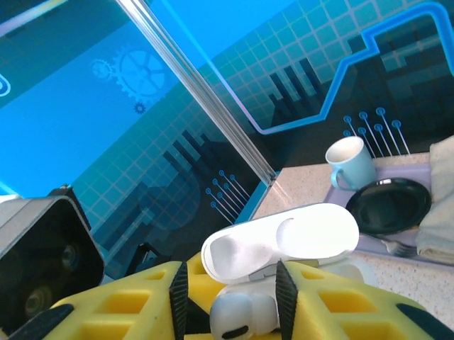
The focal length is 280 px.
**What lateral direction should the gripper take to approach the white charging case at <280, 244>?**
right

**Considering only the image's vertical axis, to reach the white earbud, which way does the white charging case at <280, 244> need to move?**
down

